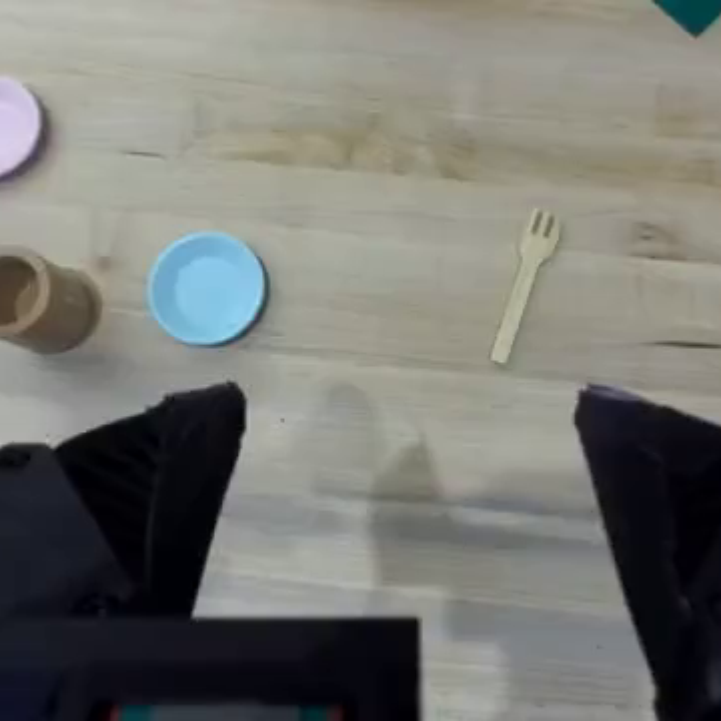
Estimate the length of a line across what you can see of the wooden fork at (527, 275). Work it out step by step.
Real span ≈ 11.2 cm
Opposite edges: (498, 363), (548, 213)
Apparent span = √((548 - 498)² + (363 - 213)²) = 158 px
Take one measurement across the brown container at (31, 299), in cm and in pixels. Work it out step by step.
Real span ≈ 5.4 cm
Opposite edges: (17, 343), (44, 259)
Apparent span = √((44 - 17)² + (343 - 259)²) = 88 px
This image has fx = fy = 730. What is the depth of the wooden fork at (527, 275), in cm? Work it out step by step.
Distance = focal length × real span / apparent span = 730 × 11.2 / 158 = 51.7 cm
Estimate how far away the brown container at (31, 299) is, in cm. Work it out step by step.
Distance = focal length × real span / apparent span = 730 × 5.4 / 88 = 44.8 cm
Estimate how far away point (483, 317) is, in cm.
49.6
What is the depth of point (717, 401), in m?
0.482
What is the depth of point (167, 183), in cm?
51.9
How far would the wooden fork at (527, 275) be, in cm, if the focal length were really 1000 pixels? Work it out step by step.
Distance = focal length × real span / apparent span = 1000 × 11.2 / 158 = 70.9 cm
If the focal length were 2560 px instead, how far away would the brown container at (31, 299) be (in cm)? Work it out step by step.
Distance = focal length × real span / apparent span = 2560 × 5.4 / 88 = 157.1 cm
